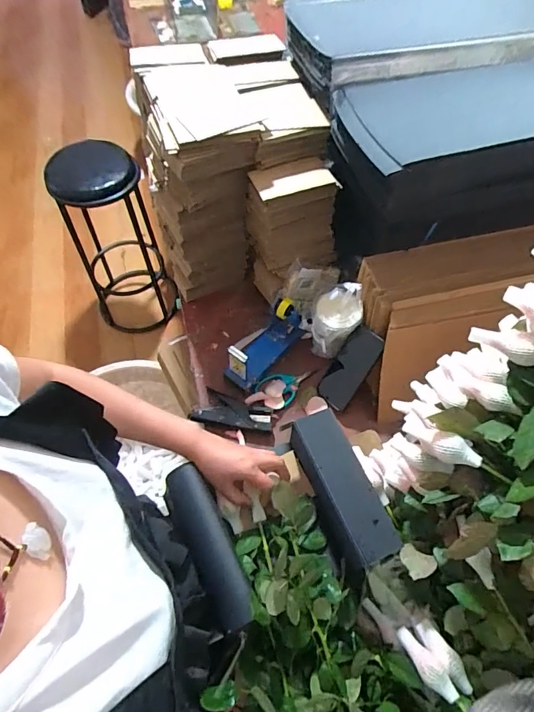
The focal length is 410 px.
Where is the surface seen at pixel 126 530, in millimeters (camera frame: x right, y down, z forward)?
(-109, 136, 320)

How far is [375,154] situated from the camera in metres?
0.57

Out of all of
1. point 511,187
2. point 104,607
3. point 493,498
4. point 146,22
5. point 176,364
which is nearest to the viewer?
point 104,607

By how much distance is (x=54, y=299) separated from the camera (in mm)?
2082

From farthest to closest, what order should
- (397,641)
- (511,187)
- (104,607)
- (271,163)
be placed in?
(271,163), (511,187), (397,641), (104,607)

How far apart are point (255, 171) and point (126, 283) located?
141.7 cm

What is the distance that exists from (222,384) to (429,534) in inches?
17.77

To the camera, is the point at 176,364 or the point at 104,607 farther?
the point at 176,364

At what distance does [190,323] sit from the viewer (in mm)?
908

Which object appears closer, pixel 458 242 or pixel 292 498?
pixel 292 498

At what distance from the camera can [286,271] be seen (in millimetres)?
830

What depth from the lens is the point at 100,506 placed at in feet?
1.03

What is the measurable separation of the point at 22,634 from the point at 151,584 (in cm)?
10.9

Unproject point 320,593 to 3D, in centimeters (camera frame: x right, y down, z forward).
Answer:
(7.5, 33.1, 57.0)

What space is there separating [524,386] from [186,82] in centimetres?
78.5

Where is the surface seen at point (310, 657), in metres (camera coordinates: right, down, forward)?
(0.059, 0.407, 0.554)

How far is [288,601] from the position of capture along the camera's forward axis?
1.759 feet

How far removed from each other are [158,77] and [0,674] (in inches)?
35.42

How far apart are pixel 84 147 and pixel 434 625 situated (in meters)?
1.58

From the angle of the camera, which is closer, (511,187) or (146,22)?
(511,187)

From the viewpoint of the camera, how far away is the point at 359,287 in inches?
29.61

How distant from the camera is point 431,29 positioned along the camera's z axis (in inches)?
32.56

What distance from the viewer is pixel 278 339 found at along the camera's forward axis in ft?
2.82
